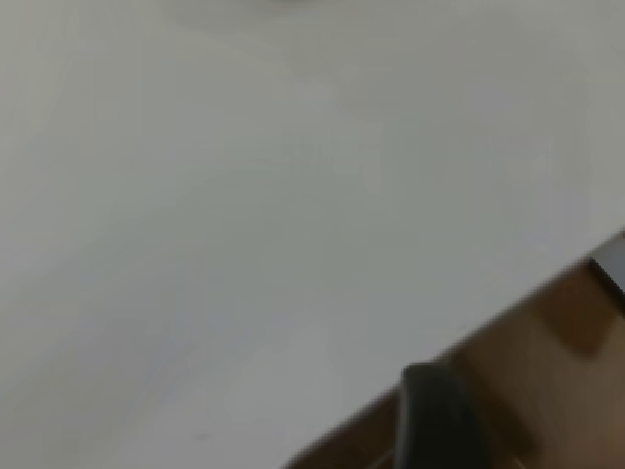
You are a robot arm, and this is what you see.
Q1. Of point column 441, row 391 and point column 485, row 247, which lies nearer to the camera? Tell me briefly.
A1. Point column 441, row 391 is in front.

Q2. how far apart point column 439, row 186 and point column 485, row 247
Use cm. Tell me briefly.
A2. Estimated: 4.4cm.

Q3. closer one? point column 534, row 415 / point column 410, row 329
Tell me briefly.
A3. Point column 410, row 329 is closer to the camera.

Q4. Tell me how far it is between point column 441, row 391 and point column 410, row 329. Use cm. Tell me briefly.
A4. It comes to 38.4cm.

Q5. Work out how far point column 439, row 186 is from the camera's viewpoint. Use cm. Tell me briefly.
A5. Looks like 53.4cm.

Q6. How far away from the viewer does point column 409, row 50 sit, in cm? Tell me briefly.
A6. Approximately 57.4cm.

Q7. Find out if point column 197, row 5 is farther than 37cm from the camera
Write 1 for yes and 0 for no.
A7. 1

